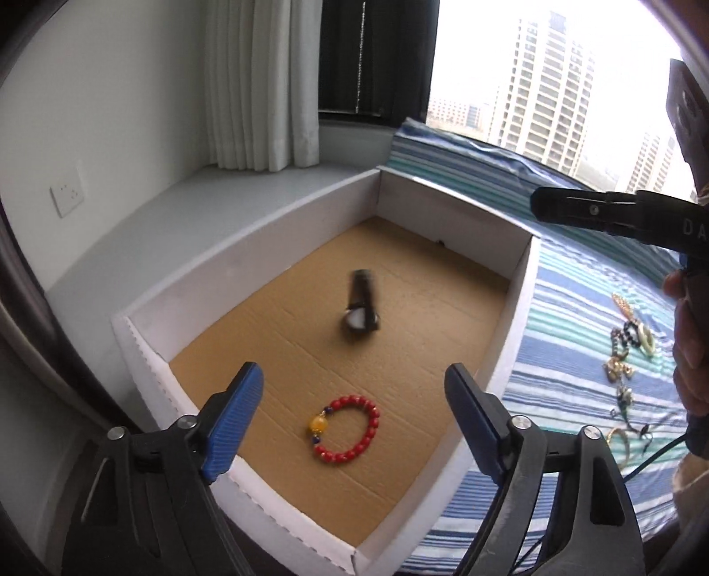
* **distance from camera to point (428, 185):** 41.9 cm
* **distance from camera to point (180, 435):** 6.4 cm
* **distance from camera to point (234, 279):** 31.1 cm
